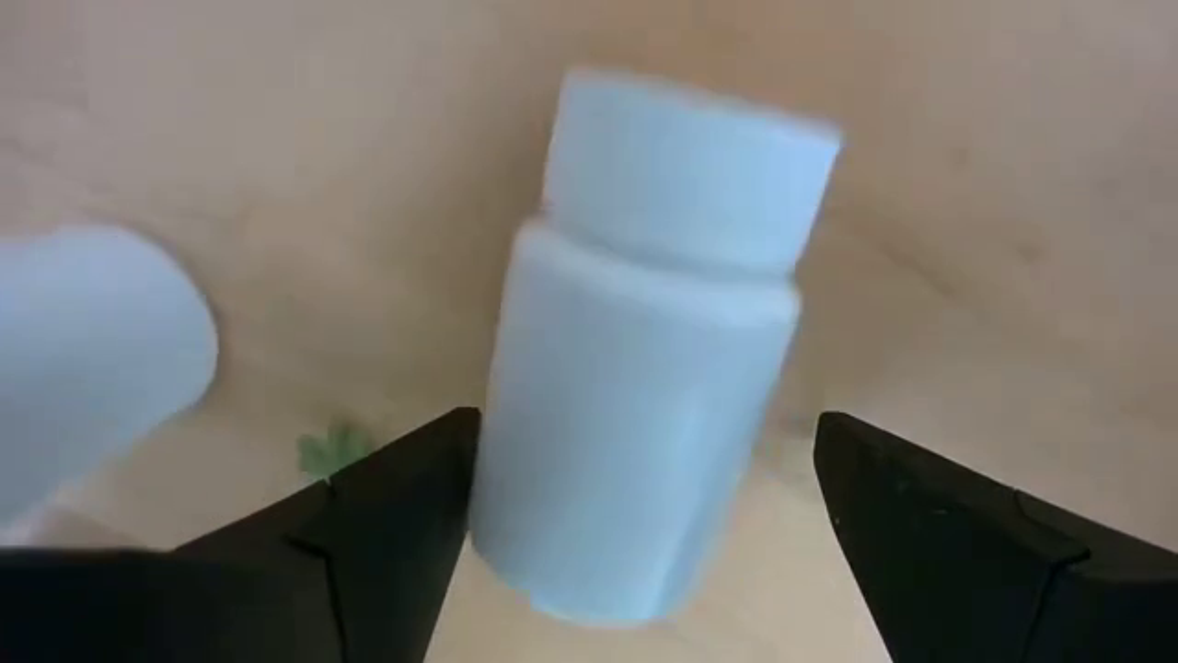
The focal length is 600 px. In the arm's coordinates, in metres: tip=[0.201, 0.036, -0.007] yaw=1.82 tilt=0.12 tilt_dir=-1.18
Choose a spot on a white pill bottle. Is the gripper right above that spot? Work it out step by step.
White pill bottle: at (645, 389)
Going straight down, the gripper lands at: (649, 441)
Gap right in the picture: about 0.001 m
Gap up in the picture: about 0.024 m
Picture right, in the arm's axes = (cos(yaw), sin(yaw)) = (cos(1.82), sin(1.82)) = (-0.247, 0.969)
Picture up, in the arm's axes = (-sin(yaw), cos(yaw)) = (-0.969, -0.247)
Move = gap right * picture right + gap up * picture up = 0.001 * (-0.247, 0.969) + 0.024 * (-0.969, -0.247) = (-0.024, -0.005) m
New position = tip + move = (0.201, 0.036) + (-0.024, -0.005) = (0.177, 0.031) m
Length of the move = sqrt((-0.024)^2 + (-0.005)^2) = 0.025 m
Lined up (within 0.02 m)? 0.025 >= 0.02, so no
